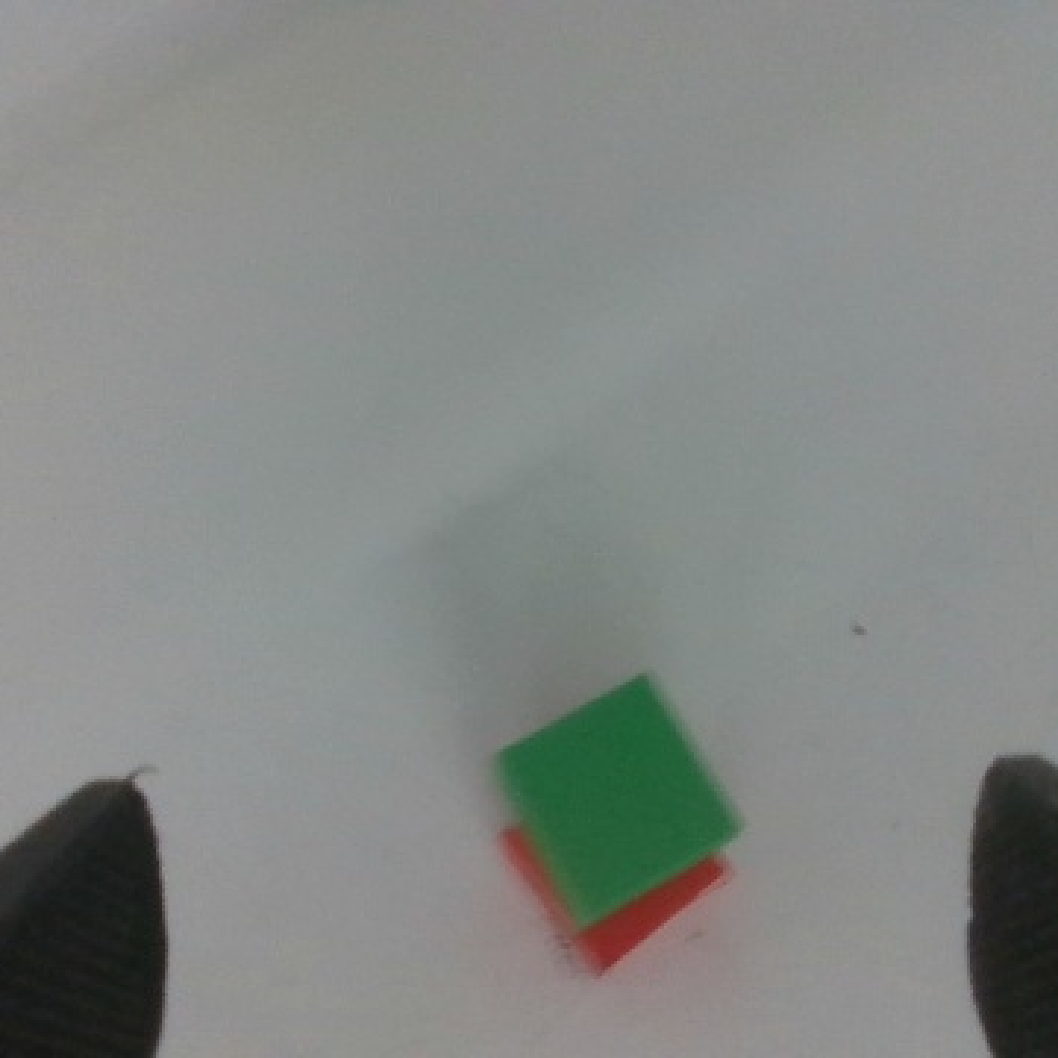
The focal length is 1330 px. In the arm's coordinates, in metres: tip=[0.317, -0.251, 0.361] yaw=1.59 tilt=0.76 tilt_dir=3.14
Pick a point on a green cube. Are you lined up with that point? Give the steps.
Green cube: pixel (615, 794)
Going straight down, the gripper lands at: (544, 1005)
Error right in the image ≈ 0.021 m
Error up in the image ≈ 0.049 m
Image right, in the arm's axes = (cos(yaw), sin(yaw)) = (cos(1.59), sin(1.59)) = (-0.019, 1.000)
Image up, in the arm's axes = (-sin(yaw), cos(yaw)) = (-1.000, -0.019)
Move = error right · image right + error up · image up = 0.021 · (-0.019, 1.000) + 0.049 · (-1.000, -0.019) = (-0.049, 0.020) m
Goal = tip + move = (0.317, -0.251) + (-0.049, 0.020) = (0.268, -0.231) m
Length of the move = √((-0.049)² + 0.020²) = 0.053 m
Lined up (within 0.02 m)? 0.053 ≥ 0.02, so no
